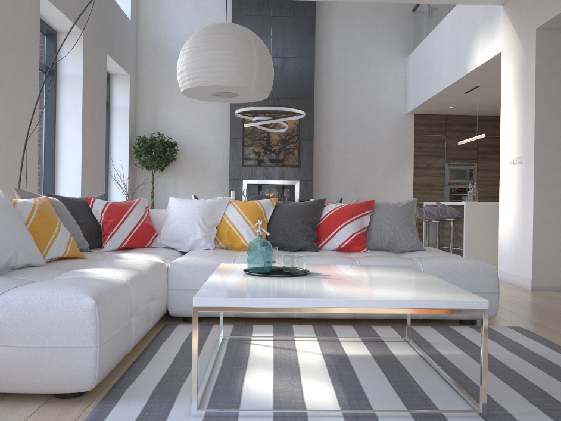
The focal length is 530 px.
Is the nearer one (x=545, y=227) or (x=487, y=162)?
(x=545, y=227)

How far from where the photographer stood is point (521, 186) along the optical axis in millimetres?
5248

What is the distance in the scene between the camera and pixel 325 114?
9.76m

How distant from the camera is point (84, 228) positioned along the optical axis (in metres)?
3.90

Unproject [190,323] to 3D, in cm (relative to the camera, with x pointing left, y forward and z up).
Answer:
(59, 348, -74)

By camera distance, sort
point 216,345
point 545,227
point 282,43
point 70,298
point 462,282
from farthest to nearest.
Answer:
point 282,43 → point 545,227 → point 462,282 → point 216,345 → point 70,298

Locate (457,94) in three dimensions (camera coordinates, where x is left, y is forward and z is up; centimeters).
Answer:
(-272, 806, 177)

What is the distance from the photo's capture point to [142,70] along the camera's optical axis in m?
9.69

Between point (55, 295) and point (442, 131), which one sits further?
point (442, 131)

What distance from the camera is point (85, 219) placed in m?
3.93

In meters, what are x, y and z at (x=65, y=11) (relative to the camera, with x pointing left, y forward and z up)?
(2.58, 6.32, 2.38)

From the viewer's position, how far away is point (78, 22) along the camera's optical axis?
6.77 metres

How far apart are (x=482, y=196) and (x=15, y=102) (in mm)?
7936

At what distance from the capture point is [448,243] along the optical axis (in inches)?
314

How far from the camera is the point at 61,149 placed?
6957 millimetres

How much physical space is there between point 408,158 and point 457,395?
7.99 metres

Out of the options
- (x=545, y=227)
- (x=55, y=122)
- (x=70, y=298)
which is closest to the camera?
(x=70, y=298)

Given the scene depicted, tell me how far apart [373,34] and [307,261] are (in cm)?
741

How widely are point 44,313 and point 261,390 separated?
2.99 ft

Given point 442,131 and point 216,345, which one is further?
point 442,131

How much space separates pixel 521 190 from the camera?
526 centimetres

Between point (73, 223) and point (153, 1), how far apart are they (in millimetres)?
7325

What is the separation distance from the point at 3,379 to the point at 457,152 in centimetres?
909
